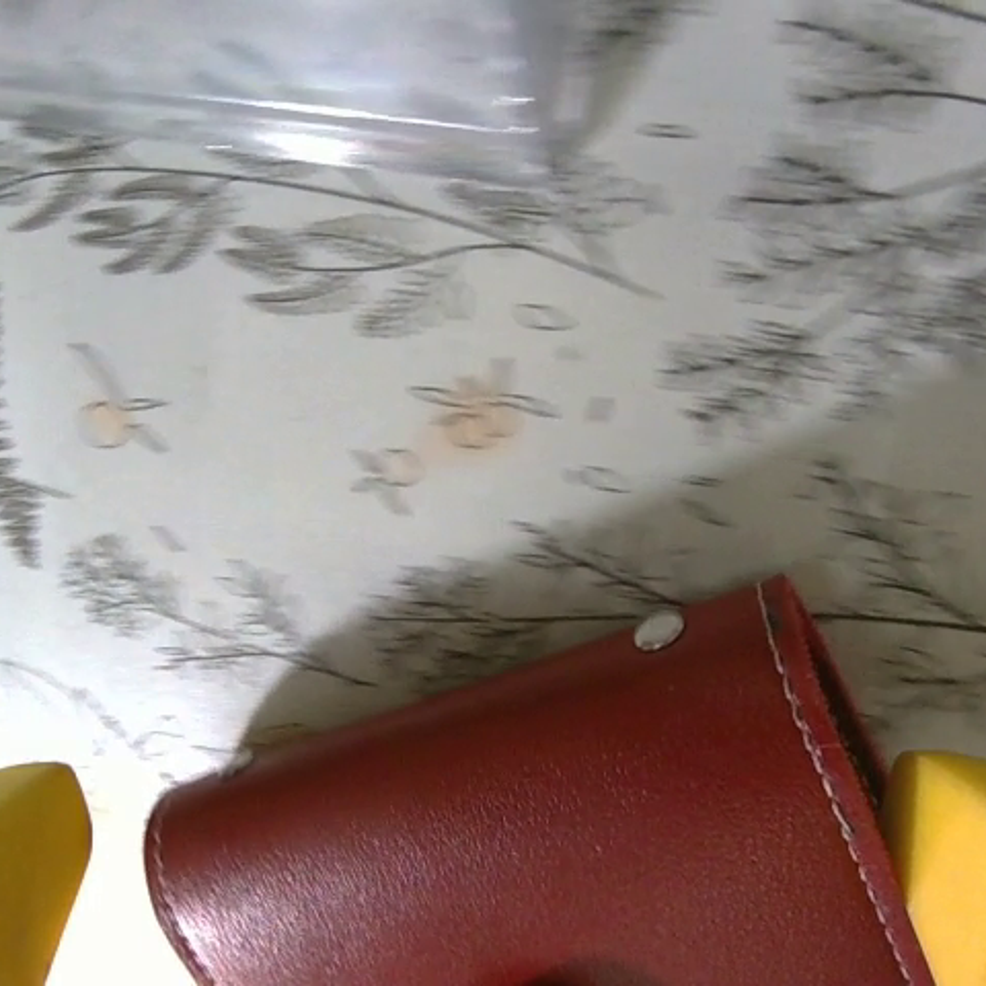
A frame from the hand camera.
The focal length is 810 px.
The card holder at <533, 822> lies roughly 0.8 centimetres from the fingertips.
